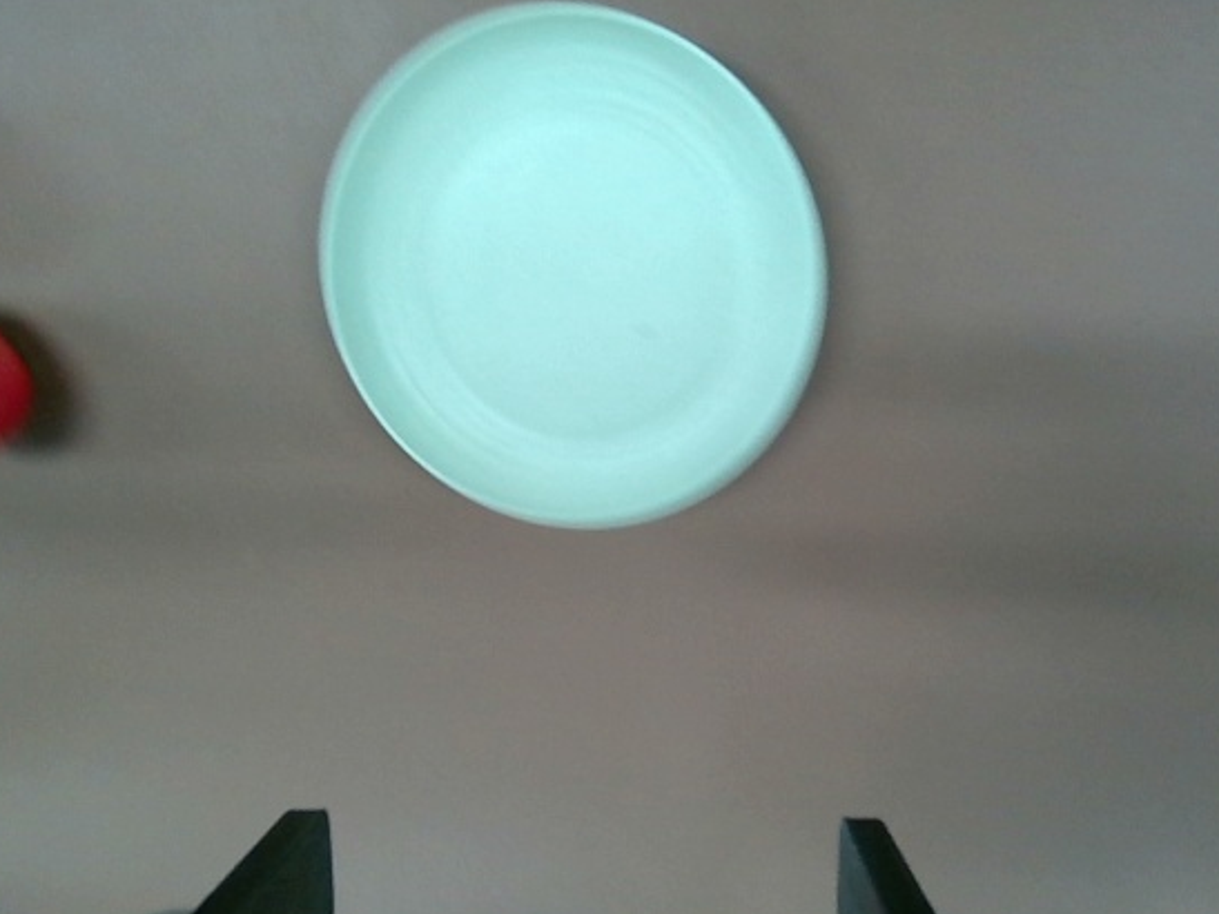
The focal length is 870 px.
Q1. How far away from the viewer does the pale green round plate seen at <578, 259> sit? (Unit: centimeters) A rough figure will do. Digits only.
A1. 40

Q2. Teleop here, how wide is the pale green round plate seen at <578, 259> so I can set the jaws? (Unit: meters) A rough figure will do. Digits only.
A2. 0.23

